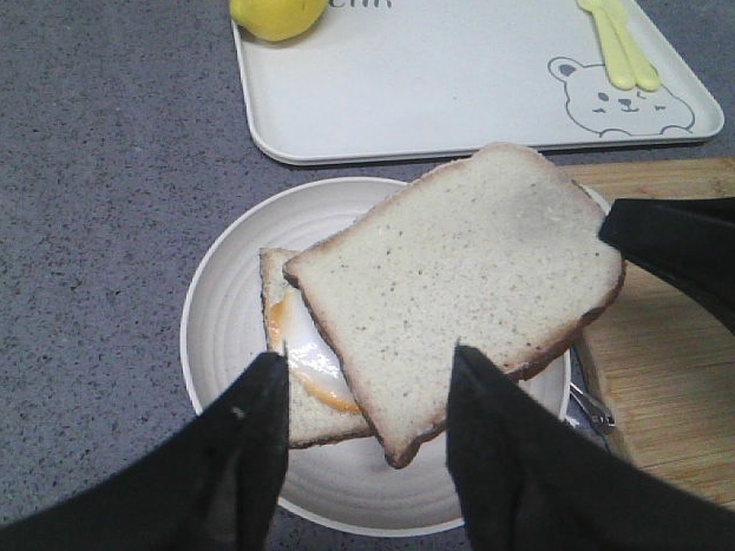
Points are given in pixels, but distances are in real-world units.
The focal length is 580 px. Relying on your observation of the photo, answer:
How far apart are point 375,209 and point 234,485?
0.683 feet

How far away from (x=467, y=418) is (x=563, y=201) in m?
0.183

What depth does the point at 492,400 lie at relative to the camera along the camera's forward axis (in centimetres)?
9.3

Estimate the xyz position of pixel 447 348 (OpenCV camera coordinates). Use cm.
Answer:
(3.4, 3.1, 25.0)

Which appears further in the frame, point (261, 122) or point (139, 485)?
point (261, 122)

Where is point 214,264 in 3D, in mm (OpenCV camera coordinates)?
(-81, -6, 307)

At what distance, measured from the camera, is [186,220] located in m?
0.347

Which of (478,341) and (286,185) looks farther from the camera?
(286,185)

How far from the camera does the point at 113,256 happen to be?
32.5cm

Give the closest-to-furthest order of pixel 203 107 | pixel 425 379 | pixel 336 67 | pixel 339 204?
pixel 425 379 < pixel 339 204 < pixel 203 107 < pixel 336 67

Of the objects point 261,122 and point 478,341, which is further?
point 261,122

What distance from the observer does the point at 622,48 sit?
497 mm

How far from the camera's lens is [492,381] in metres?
0.100

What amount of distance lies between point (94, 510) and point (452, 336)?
0.647 feet

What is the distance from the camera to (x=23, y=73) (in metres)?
0.391

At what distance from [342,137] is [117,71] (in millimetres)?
166

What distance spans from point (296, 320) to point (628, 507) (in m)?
0.235

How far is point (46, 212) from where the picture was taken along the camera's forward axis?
1.096 ft

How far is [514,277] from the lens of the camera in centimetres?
25.9

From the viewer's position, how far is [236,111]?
1.316ft

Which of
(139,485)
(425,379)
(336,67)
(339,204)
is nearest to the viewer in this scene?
(139,485)

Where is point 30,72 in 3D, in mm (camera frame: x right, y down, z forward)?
(-230, -139, 392)

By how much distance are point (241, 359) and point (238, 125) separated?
17.4cm
